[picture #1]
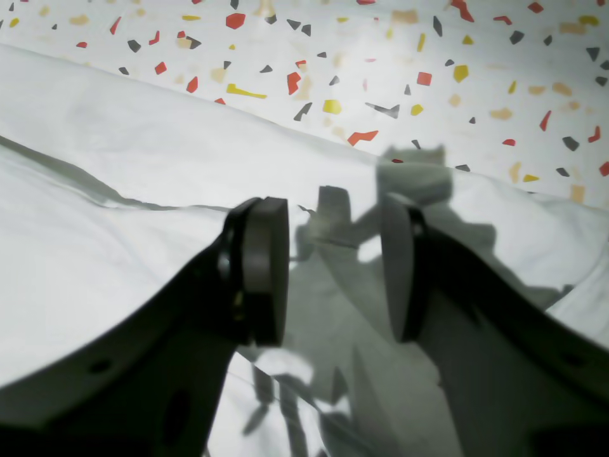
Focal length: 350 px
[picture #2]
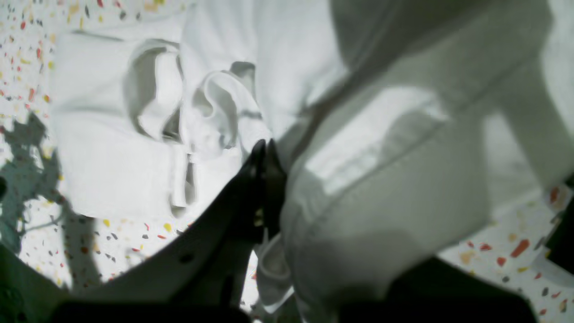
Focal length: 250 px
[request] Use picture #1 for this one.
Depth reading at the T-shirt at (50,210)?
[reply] 25.2 cm
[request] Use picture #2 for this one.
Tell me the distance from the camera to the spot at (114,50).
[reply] 26.9 cm
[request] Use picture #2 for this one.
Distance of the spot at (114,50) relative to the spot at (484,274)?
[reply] 44.8 cm
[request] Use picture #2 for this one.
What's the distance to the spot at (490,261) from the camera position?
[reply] 23.3 cm
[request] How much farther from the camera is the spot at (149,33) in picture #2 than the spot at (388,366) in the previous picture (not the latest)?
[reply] 6.1 cm
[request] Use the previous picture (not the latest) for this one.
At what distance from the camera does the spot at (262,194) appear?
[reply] 23.0 cm
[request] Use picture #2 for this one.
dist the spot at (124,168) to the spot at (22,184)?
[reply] 25.7 cm
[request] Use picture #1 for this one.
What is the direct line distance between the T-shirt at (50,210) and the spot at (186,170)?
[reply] 10.0 cm
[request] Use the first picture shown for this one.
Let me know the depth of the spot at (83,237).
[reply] 24.7 cm
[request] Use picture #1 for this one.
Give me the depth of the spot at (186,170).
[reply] 24.1 cm
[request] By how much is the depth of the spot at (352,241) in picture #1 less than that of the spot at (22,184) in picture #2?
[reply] 16.1 cm
